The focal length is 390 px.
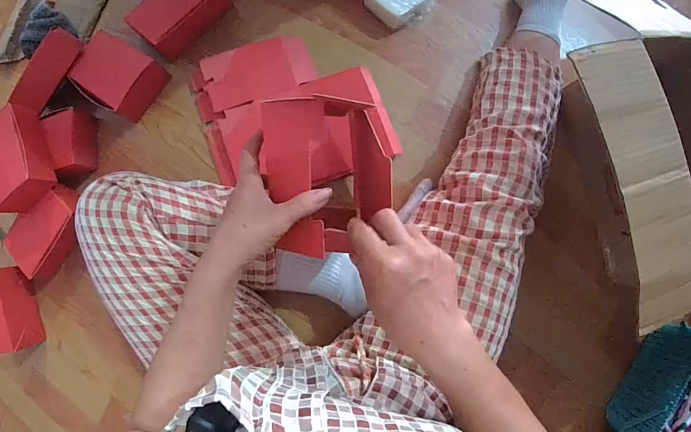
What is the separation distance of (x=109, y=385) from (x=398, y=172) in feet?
2.014

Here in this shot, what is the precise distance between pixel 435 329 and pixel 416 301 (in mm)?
30

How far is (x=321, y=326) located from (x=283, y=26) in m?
0.490

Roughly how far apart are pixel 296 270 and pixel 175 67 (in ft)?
1.327

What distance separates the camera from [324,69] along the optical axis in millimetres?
587

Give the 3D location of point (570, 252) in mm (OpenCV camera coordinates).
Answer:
(401, 49, 598)

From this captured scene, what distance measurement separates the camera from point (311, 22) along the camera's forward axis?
591 millimetres

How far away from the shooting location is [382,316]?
295 millimetres

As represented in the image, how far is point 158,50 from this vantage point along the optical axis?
0.574 meters

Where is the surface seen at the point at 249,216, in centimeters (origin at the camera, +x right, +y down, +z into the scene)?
(-8.5, 0.0, 33.6)

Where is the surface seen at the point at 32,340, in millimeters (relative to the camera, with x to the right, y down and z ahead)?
(-603, 225, 538)

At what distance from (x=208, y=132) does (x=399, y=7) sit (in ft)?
1.201

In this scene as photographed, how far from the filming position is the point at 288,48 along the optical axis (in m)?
0.574

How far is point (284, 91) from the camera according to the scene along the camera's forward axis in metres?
0.567

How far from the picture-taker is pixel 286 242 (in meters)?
0.376

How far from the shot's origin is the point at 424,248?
0.296 metres

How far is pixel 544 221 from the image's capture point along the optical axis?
0.622 metres
